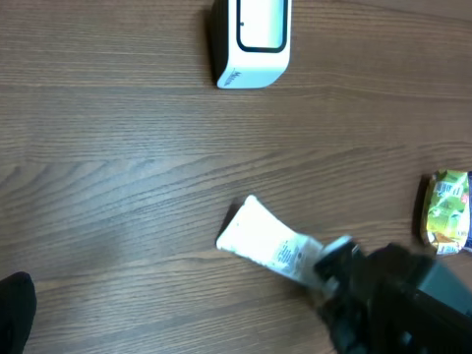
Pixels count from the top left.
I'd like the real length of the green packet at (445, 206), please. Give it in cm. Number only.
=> 13.7
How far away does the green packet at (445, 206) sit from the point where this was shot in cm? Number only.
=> 50.9
